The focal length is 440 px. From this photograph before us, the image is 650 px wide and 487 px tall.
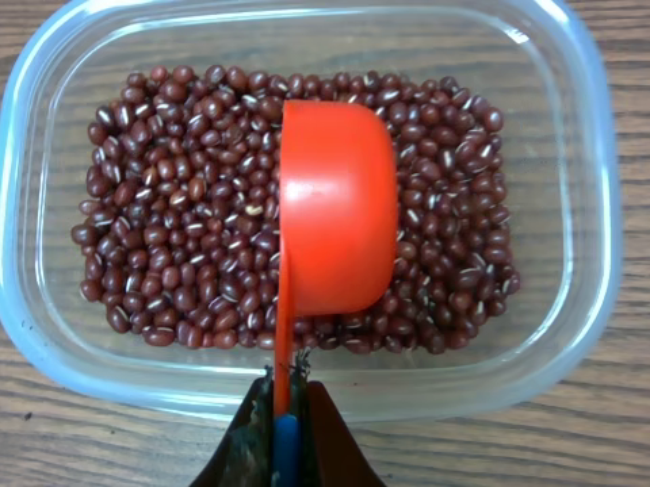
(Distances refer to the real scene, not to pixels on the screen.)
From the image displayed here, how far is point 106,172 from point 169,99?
0.031 m

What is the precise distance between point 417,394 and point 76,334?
14.1cm

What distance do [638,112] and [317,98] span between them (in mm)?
130

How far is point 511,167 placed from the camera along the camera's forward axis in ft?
0.588

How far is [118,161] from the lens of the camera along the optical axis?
0.137m

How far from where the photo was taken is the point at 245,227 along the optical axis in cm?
13.7

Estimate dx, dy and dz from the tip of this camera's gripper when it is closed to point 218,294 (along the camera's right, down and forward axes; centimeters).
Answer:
(-2.8, -1.9, 4.1)

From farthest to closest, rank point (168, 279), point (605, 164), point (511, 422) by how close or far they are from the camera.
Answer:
point (511, 422) > point (168, 279) > point (605, 164)

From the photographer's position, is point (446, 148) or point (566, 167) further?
point (566, 167)

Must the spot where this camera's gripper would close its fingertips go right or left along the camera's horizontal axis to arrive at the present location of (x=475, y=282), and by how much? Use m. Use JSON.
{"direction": "right", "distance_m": 0.051}

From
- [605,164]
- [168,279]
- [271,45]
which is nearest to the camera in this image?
[605,164]

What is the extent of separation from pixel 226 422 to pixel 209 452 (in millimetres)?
13

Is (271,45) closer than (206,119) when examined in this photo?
No

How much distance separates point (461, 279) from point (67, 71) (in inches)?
5.18

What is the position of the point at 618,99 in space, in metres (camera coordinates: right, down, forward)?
(0.117, -0.058, 0.181)

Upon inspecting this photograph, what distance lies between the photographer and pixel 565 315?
0.560ft

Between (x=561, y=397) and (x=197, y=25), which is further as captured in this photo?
(x=197, y=25)

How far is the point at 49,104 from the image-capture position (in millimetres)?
122

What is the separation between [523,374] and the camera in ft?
0.547

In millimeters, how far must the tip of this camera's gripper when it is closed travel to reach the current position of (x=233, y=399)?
86

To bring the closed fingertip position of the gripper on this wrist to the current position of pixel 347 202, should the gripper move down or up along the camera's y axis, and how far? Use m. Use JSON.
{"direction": "up", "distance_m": 0.043}

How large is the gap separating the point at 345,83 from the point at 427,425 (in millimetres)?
128

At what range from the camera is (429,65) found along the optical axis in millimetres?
186

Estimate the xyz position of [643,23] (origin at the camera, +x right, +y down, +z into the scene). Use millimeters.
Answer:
(129, -89, 184)

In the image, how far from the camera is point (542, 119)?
0.181 meters

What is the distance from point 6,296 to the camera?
0.350ft

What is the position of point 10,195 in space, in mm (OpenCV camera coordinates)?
(-84, -13, 112)
